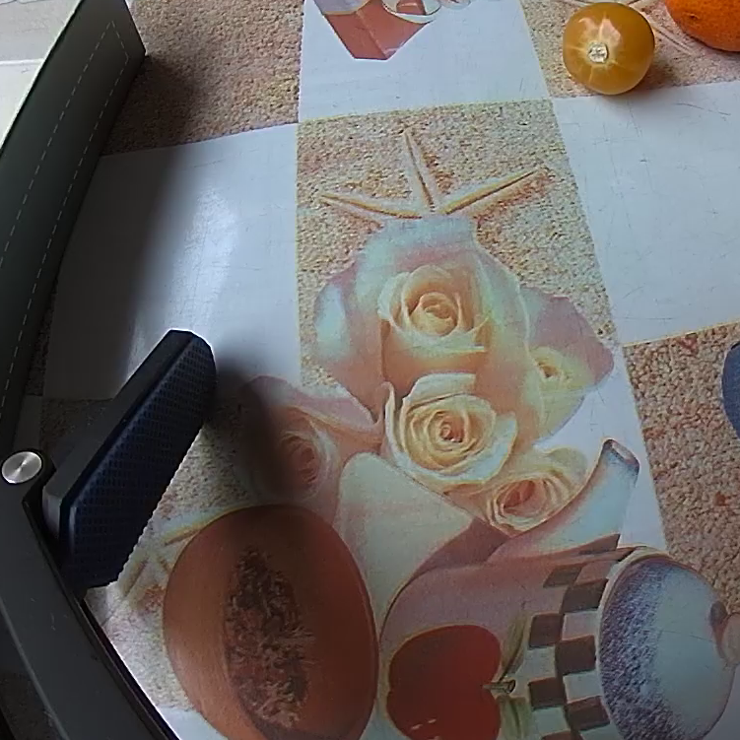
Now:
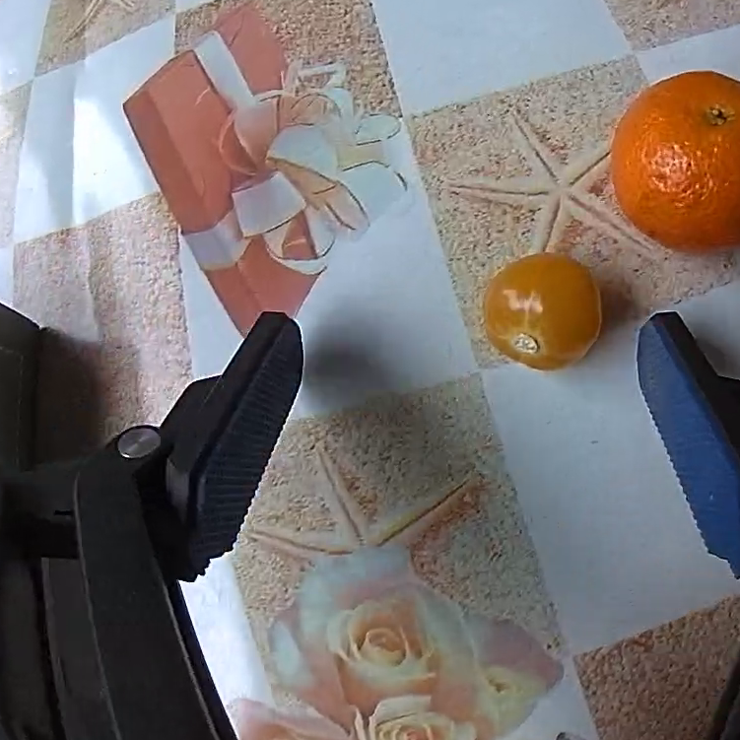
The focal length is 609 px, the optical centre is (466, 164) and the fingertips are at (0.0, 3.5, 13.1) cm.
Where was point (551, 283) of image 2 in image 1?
[619, 16]
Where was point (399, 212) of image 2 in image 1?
out of view
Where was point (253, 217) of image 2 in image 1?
out of view
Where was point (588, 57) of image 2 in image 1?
out of view
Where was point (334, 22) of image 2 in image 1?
out of view
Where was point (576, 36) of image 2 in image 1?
out of view
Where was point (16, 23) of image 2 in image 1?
out of view
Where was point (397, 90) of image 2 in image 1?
out of view
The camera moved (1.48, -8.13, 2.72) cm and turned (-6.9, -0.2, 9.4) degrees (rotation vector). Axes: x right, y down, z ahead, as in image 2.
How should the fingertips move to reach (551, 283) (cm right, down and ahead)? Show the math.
In image 1: (619, 16)
Lens distortion: small
With the camera's turn undone = (619, 16) rotated by (6.9, 0.2, -9.4) degrees = (594, -89)
Disparity in y = -89 − 283 = -372 px
Pixels from centre = -89 − 164 = -253 px
Depth = (focal length × move down − pixels from centre × move ahead) ÷ disparity = (609 × (-8.13) − (-253) × 2.72) ÷ (-372) = (-4951.17 − (-688.16)) ÷ (-372) = -4263.01 ÷ (-372) = 11.5 cm
Right of the camera = (x − centre x) × depth ÷ focal length = (551 − 466) × 11.5 ÷ 609 = 1.6 cm
Down from the camera = (y − centre y) × depth ÷ focal length = (283 − 164) × 11.5 ÷ 609 = 2.2 cm
From the fingertips = (right, down, depth) − fingertips = (1.6, 2.2, 11.5) − (0.0, 3.5, 13.1) = (1.6, -1.3, -1.6) cm
Would the fingertips close on that exact spot? maybe
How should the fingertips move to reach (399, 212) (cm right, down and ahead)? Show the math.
In image 1: out of view, so can't triangulate
Estimated depth ≈ 14.0 cm
Right of the camera = (x − centre x) × depth ÷ focal length = (399 − 466) × 14.0 ÷ 609 = -1.5 cm
Down from the camera = (y − centre y) × depth ÷ focal length = (212 − 164) × 14.0 ÷ 609 = 1.1 cm
From the fingertips = (right, down, depth) − fingertips = (-1.5, 1.1, 14.0) − (0.0, 3.5, 13.1) = (-1.5, -2.4, 0.9) cm
Would the fingertips close on that exact spot? no
